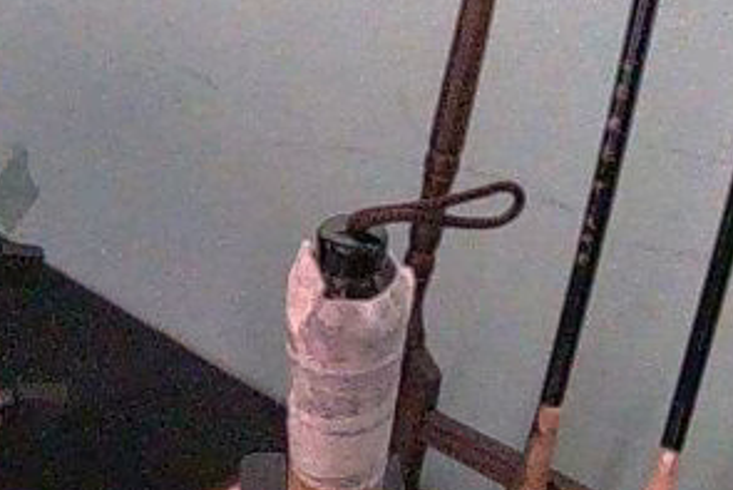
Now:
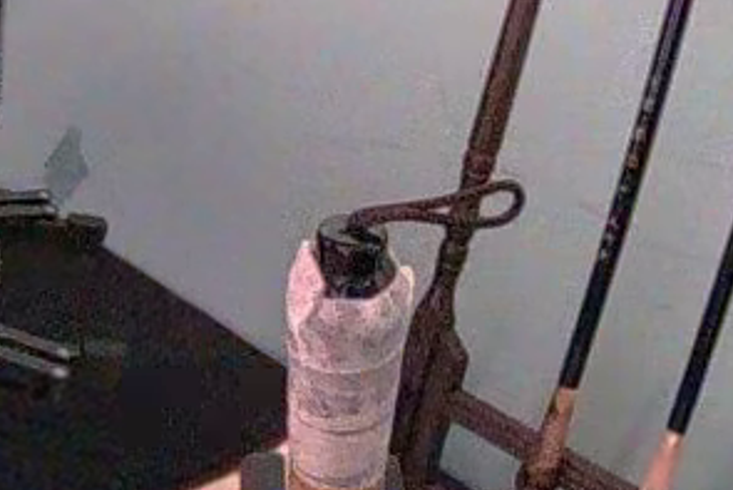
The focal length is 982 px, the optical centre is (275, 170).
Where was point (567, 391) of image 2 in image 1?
[550, 409]
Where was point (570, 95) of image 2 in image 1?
[536, 87]
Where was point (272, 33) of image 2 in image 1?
[220, 37]
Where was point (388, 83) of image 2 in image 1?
[344, 83]
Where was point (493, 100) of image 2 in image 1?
[453, 96]
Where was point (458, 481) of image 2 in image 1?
out of view
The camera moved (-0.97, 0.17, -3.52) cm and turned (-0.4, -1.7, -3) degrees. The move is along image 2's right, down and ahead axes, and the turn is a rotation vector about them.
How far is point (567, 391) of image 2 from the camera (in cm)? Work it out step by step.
Match in image 1: (550, 409)
Lens distortion: small
Corrected for the turn = (550, 409) rotated by (0.4, 1.7, 3) degrees = (568, 419)
Parallax in y = 419 − 391 = 28 px
Pixels from centre = 419 − 170 = 249 px
Depth = (focal length × move down − pixels from centre × move ahead) ÷ parallax = (982 × 0.17 − 249 × (-3.52)) ÷ 28 = (166.94 − (-876.48)) ÷ 28 = 1043.42 ÷ 28 = 37.3 cm
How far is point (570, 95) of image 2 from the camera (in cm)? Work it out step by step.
Match in image 1: (536, 87)
Lens distortion: small
Corrected for the turn = (536, 87) rotated by (0.4, 1.7, 3) degrees = (572, 94)
Parallax in x = 572 − 570 = 2 px, too small to triangulate
Depth by eye ≈ 51.4 cm
